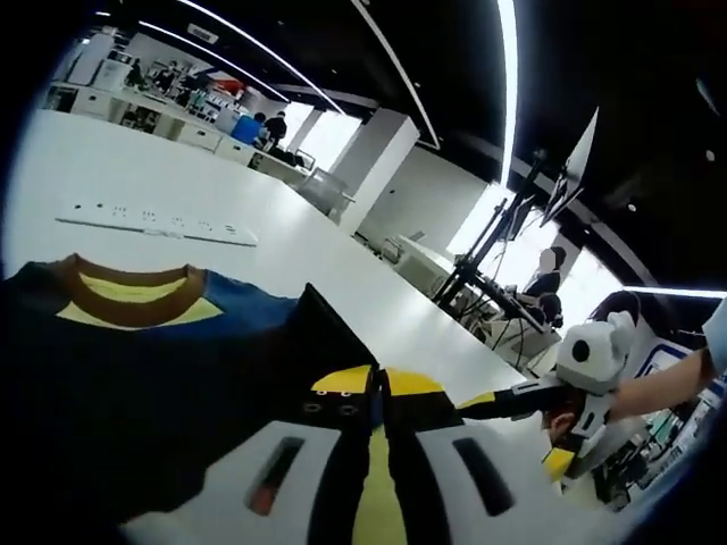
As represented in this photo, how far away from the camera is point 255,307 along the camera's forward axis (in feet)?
0.603

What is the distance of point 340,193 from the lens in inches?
101.89

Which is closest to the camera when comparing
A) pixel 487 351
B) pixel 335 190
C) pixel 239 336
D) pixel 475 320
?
pixel 239 336

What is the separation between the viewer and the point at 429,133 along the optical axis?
155.23 inches

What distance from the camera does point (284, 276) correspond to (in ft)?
0.916

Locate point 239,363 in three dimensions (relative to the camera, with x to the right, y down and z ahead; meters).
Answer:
(-0.089, 0.064, 0.130)

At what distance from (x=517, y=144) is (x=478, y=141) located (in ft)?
2.691

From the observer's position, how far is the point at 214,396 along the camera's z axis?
97 mm

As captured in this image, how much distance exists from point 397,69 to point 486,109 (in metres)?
1.328

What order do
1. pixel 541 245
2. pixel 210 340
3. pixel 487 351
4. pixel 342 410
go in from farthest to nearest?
pixel 541 245 → pixel 487 351 → pixel 210 340 → pixel 342 410

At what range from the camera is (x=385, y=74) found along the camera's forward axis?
2.703m

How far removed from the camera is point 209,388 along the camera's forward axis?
0.099 m

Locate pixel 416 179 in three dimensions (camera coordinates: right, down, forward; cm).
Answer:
(86.0, -180.4, 469.7)

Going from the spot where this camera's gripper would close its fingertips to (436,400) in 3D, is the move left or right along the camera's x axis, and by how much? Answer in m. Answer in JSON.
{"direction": "right", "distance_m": 0.026}

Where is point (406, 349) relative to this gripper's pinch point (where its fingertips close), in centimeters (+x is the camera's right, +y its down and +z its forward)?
(4.4, 5.8, 17.7)

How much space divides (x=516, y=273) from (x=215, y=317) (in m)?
4.644

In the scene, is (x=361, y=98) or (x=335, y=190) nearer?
(x=335, y=190)

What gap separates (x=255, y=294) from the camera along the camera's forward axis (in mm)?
201

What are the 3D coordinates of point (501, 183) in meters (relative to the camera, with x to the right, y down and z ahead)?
(2.410, -1.591, 3.908)

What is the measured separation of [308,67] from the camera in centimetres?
321.2

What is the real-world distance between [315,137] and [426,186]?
2.891 metres

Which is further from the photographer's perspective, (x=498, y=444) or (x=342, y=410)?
(x=342, y=410)

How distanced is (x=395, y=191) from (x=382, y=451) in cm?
501.9

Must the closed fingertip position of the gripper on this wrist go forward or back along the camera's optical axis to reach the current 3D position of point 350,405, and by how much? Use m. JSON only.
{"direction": "back", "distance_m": 0.048}

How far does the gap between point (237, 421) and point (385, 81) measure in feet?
13.467

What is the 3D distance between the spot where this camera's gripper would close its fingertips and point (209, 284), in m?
0.147

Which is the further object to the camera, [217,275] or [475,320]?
[475,320]
